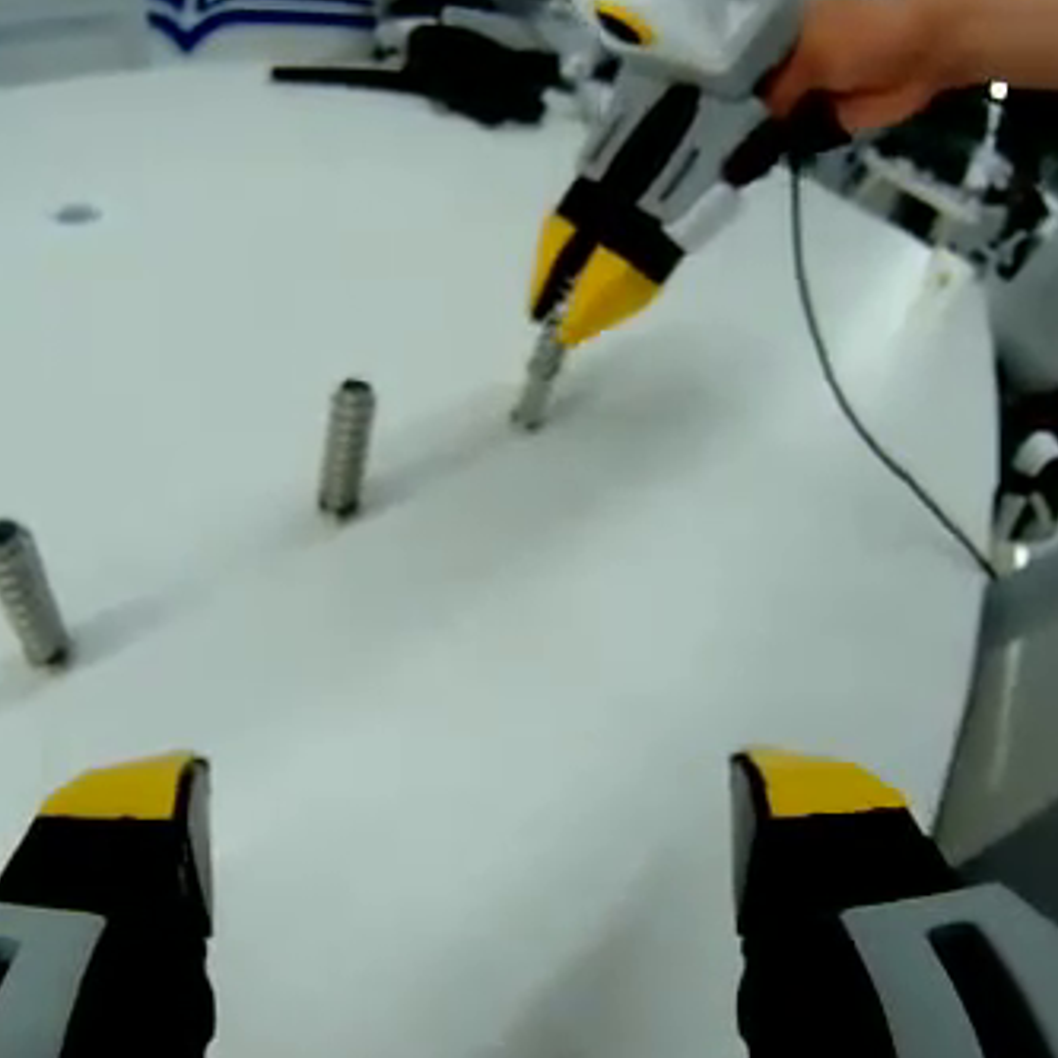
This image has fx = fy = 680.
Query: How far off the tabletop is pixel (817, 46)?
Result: Around 8.4in.
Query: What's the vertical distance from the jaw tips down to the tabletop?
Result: Around 2.9in.
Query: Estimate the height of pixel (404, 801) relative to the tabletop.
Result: Around 0.0in.
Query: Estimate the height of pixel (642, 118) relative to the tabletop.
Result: Around 6.0in.
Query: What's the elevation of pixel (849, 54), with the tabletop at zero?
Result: Around 8.5in.
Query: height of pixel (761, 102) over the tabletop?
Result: Around 7.1in.
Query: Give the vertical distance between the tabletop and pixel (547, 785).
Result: Around 0.0in.
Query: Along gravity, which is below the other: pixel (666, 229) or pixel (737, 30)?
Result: Pixel (666, 229).
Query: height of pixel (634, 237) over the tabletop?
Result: Around 4.3in.
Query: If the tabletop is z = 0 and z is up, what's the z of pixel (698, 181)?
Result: Around 5.5in.
